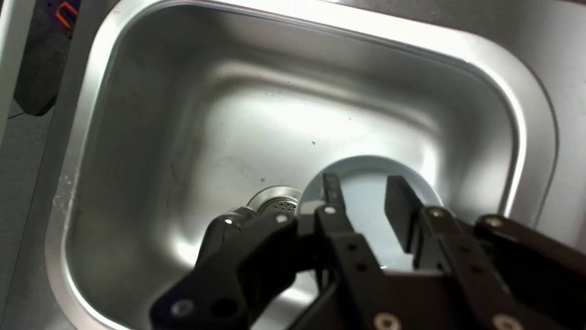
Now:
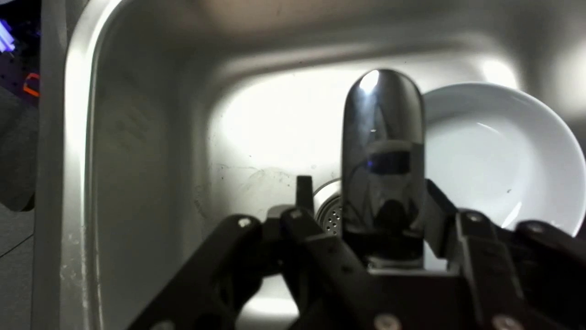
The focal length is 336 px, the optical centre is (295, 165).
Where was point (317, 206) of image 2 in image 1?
[261, 200]
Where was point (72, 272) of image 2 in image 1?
[62, 202]
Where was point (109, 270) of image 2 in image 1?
[88, 207]
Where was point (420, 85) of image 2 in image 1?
[370, 138]
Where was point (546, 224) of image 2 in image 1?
on the gripper
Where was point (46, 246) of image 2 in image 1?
[48, 177]
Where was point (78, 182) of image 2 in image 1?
[81, 140]
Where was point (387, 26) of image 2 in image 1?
[363, 84]
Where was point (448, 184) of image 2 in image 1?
[361, 222]
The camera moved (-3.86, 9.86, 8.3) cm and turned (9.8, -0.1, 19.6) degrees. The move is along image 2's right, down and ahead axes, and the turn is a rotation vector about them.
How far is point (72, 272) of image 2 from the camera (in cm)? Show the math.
Match in image 1: (62, 202)
Lens distortion: small
With the camera's turn undone = (62, 202) rotated by (-9.8, 0.1, -19.6) degrees = (87, 342)
Disparity in y = 342 - 272 = 70 px
Pixels from centre = 342 - 165 = 177 px
Depth = (focal length * move down - pixels from centre * move ahead) / disparity = (336 * 9.86 - 177 * 8.3) / 70 = (3312.96 - 1469.1) / 70 = 1843.86 / 70 = 26.3 cm
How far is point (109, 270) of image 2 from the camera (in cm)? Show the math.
Match in image 1: (88, 207)
Lens distortion: small
With the camera's turn undone = (88, 207) rotated by (-9.8, 0.1, -19.6) degrees = (115, 338)
Disparity in y = 338 - 270 = 68 px
Pixels from centre = 338 - 165 = 173 px
Depth = (focal length * move down - pixels from centre * move ahead) / disparity = (336 * 9.86 - 173 * 8.3) / 68 = (3312.96 - 1435.9) / 68 = 1877.06 / 68 = 27.6 cm
